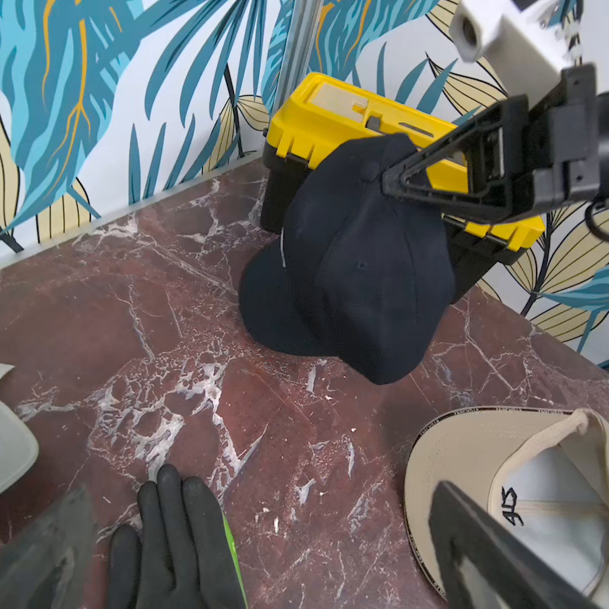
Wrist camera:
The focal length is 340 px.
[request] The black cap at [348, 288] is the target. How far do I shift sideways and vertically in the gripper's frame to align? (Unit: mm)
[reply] 66 right; 20 down
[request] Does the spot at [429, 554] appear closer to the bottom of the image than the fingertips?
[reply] yes
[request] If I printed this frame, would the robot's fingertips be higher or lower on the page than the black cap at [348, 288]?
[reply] lower
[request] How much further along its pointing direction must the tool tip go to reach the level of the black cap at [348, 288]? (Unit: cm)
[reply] 17.5
